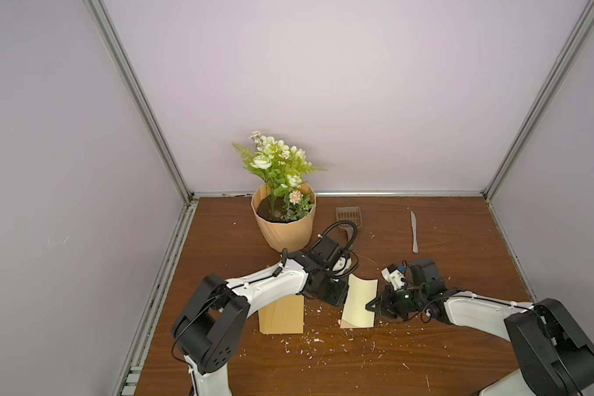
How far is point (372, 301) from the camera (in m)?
0.882
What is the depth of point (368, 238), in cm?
110.7
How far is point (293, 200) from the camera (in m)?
0.962
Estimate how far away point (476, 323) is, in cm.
59.8
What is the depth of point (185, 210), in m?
1.261
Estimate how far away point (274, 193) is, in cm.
96.3
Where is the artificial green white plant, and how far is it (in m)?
(283, 172), 0.878 m
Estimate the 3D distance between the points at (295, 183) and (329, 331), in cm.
43.0
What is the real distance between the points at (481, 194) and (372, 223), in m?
0.499
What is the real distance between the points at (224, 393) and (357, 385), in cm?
34.1
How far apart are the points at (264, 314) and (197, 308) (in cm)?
43.6
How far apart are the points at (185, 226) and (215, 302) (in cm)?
72.9
